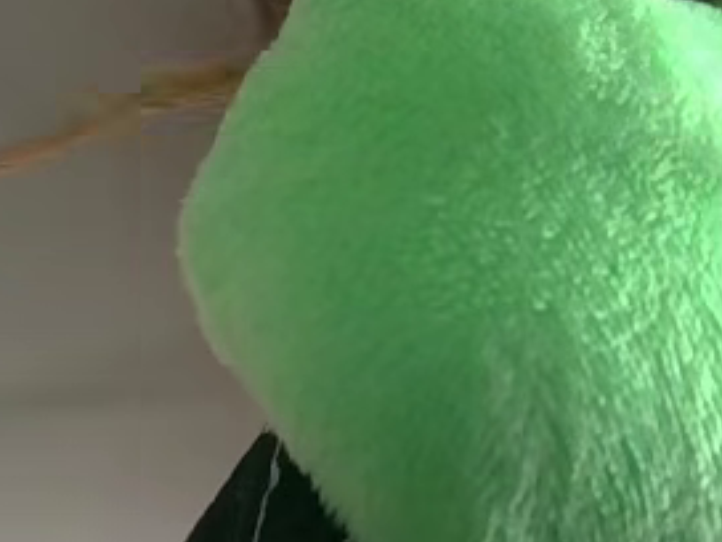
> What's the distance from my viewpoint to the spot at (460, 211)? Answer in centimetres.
approx. 6.4 centimeters
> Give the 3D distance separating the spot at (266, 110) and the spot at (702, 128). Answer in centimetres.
approx. 2.9 centimeters
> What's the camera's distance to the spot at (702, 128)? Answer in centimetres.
approx. 6.7 centimeters
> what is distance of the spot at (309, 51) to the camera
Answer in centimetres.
approx. 7.3 centimeters
